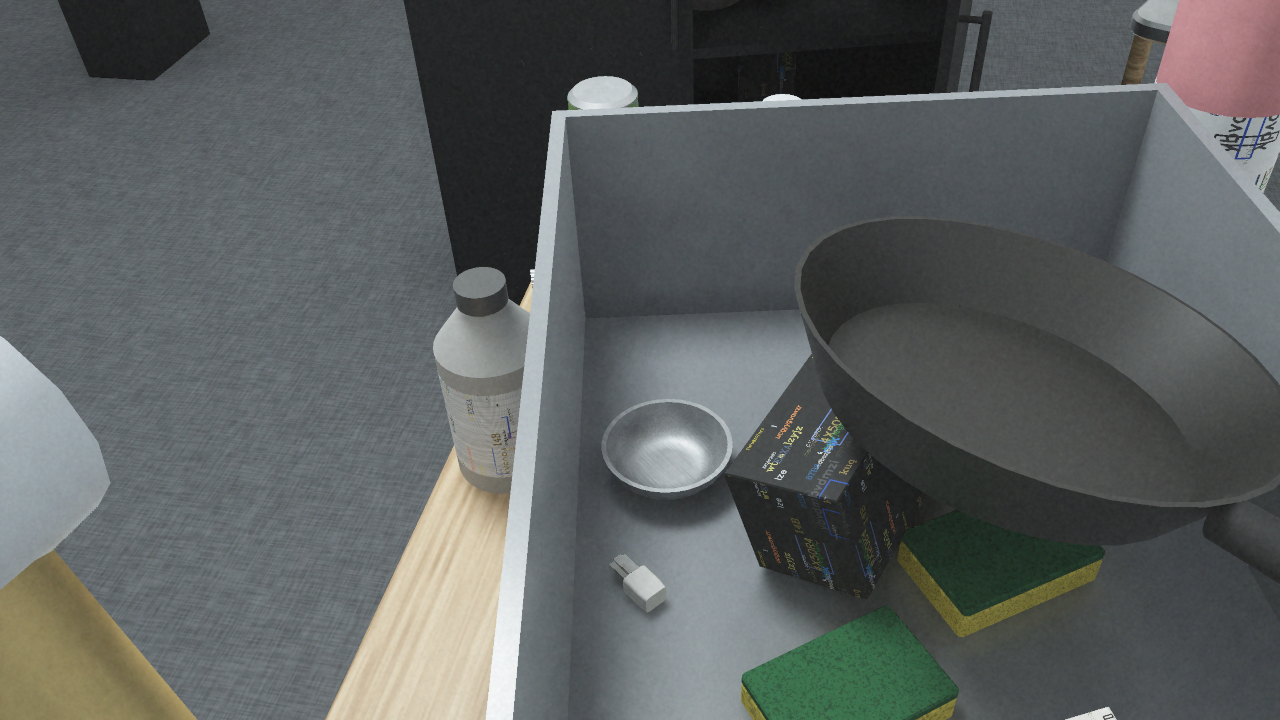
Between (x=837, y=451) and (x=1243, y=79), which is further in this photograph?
(x=1243, y=79)

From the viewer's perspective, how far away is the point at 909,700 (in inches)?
20.10

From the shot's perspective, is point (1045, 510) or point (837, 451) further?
point (837, 451)

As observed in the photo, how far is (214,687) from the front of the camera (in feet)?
4.272

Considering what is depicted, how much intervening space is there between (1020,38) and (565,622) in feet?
8.115

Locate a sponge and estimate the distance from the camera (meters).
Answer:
(990, 569), 0.566 meters

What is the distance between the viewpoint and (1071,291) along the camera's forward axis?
59.3 centimetres

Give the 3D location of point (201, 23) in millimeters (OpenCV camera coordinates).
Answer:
(-1174, -901, 2804)

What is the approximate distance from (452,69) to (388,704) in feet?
3.859

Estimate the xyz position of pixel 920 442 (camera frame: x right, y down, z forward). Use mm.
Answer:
(115, 34, 431)

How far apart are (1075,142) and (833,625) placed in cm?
36.5

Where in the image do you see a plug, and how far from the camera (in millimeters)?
(638,583), 584 millimeters

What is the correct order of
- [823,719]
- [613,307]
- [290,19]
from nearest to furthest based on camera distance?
[823,719] < [613,307] < [290,19]

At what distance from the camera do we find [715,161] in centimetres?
70.3

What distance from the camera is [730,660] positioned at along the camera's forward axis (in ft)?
1.836

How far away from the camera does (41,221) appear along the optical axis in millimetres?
2155

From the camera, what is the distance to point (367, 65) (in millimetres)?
2657

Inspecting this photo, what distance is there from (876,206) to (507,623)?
0.453 meters

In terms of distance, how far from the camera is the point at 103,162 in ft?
7.653
